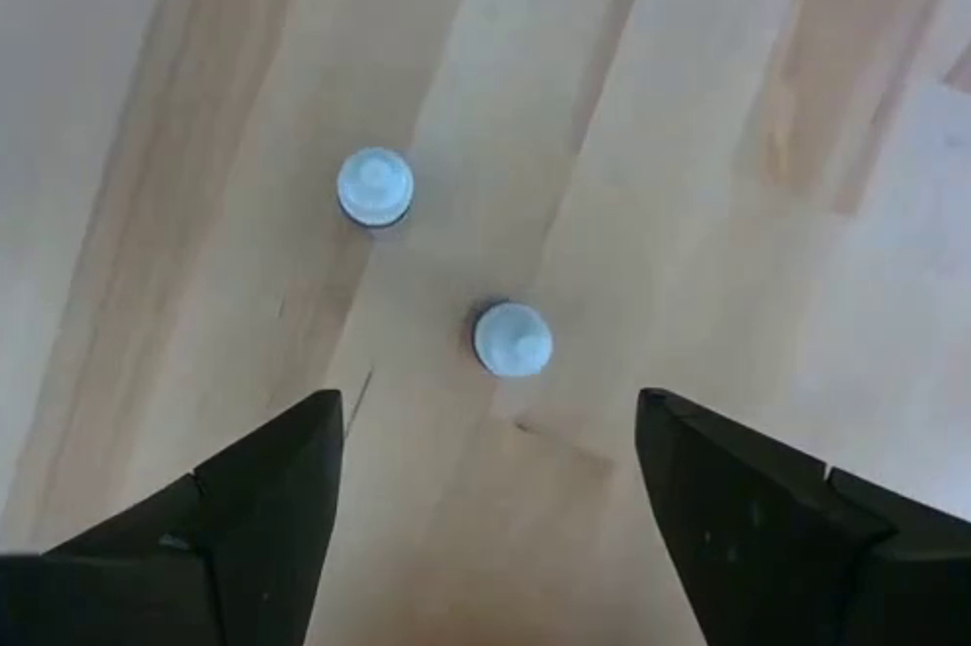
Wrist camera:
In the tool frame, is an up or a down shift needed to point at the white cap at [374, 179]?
Up.
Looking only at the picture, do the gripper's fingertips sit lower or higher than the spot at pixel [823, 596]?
Higher.
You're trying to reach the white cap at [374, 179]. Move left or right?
Left.
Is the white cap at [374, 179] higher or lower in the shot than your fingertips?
Higher.
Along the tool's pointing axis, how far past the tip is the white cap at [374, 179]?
~4.2 centimetres.
